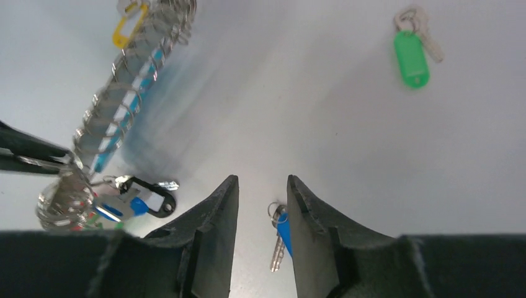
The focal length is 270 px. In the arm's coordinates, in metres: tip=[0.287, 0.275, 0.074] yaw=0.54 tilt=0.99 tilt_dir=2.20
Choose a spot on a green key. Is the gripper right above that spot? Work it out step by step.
Green key: at (411, 61)
Where the gripper would land: (274, 178)
Offset right in the picture ≈ 0.110 m
Offset up in the picture ≈ 0.092 m
Picture right, in the arm's axes = (cos(yaw), sin(yaw)) = (cos(0.54), sin(0.54)) = (0.858, 0.514)
Picture up, in the arm's axes = (-sin(yaw), cos(yaw)) = (-0.514, 0.858)
Move = offset right · picture right + offset up · picture up = 0.110 · (0.858, 0.514) + 0.092 · (-0.514, 0.858) = (0.047, 0.135) m
Goal = tip + move = (0.287, 0.275) + (0.047, 0.135) = (0.334, 0.410) m
Length of the move = √(0.047² + 0.135²) = 0.143 m
Lined up (within 0.02 m)? 0.143 ≥ 0.02, so no
